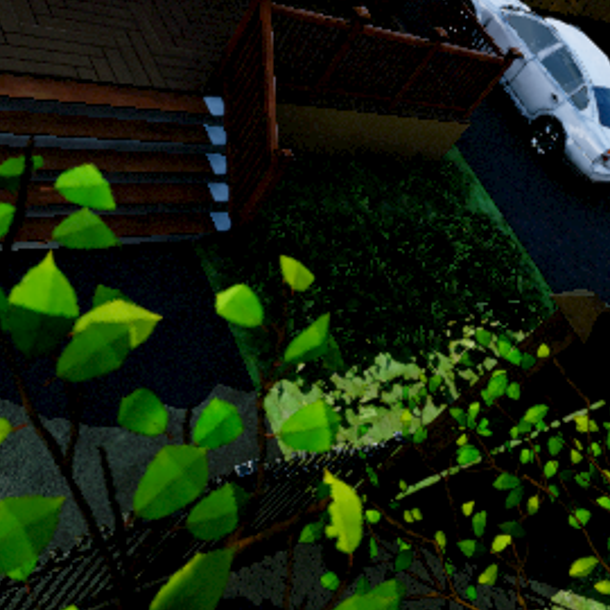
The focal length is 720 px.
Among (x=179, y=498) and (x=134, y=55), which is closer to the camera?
(x=179, y=498)

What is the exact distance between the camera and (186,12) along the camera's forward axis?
6997mm

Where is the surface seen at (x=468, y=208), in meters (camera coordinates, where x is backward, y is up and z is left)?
(-8.88, 1.24, -2.11)

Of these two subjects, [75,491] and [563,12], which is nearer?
[75,491]

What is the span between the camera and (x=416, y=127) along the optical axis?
819 centimetres

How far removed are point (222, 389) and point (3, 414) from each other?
4.73ft

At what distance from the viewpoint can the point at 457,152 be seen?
959 cm

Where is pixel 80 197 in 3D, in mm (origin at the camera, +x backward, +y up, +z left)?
(-631, 92, 176)

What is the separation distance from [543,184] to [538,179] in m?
0.10

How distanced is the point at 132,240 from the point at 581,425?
4701mm

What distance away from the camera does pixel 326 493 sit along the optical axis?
0.67m

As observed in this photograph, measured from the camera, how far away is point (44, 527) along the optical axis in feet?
1.47

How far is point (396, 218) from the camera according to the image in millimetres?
7874

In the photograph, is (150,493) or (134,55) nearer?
(150,493)

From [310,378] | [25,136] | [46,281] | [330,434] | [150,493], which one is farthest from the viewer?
[310,378]

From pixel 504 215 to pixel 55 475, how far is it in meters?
6.36

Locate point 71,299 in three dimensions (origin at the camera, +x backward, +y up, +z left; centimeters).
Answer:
(-51, 1, 15)

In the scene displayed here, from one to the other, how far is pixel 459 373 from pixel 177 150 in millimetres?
3356

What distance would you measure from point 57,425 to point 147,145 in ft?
7.58

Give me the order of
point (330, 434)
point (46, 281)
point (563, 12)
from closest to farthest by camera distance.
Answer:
1. point (46, 281)
2. point (330, 434)
3. point (563, 12)

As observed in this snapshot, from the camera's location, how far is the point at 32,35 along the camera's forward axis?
580 cm

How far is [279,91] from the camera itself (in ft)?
22.8

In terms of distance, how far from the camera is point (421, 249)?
7.90m
